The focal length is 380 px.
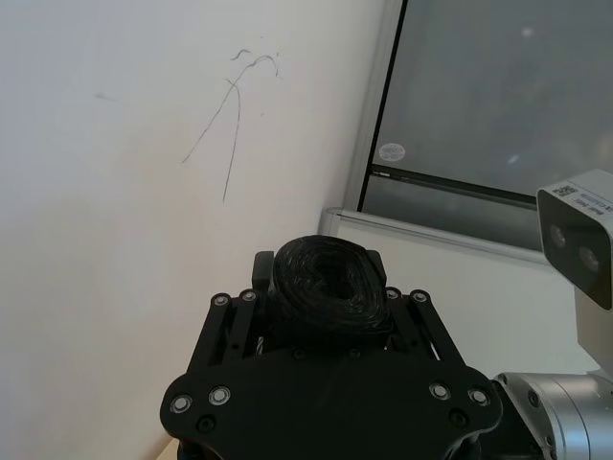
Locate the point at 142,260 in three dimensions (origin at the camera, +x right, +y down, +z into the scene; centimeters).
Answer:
(-12.6, 2.2, 29.0)

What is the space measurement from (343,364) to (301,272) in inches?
1.58

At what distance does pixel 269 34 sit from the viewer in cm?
38.8

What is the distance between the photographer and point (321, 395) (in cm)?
11.1

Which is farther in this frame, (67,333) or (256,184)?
(256,184)

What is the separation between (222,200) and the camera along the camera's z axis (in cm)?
39.2

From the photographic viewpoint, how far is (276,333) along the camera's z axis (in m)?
0.14

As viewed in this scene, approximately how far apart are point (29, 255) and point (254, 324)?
0.436 ft

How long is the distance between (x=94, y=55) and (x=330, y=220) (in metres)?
0.76

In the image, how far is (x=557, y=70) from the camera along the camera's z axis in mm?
974

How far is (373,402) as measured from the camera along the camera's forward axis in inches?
4.33

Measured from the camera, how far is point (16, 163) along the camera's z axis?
174mm

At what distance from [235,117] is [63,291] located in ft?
0.73

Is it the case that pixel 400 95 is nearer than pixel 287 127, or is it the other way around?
pixel 287 127

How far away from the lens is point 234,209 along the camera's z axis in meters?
0.42

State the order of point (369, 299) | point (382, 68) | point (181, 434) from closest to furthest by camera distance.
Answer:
point (181, 434) < point (369, 299) < point (382, 68)

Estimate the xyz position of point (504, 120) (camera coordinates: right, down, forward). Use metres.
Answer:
(0.546, -0.306, 1.029)

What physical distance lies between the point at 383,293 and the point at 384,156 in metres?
1.02

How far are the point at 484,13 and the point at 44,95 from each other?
110.3cm

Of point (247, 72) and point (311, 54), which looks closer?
point (247, 72)

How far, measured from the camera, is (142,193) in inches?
10.56

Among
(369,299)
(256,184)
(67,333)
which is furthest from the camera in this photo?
(256,184)

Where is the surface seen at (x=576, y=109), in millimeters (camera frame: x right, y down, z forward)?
(717, -323, 989)
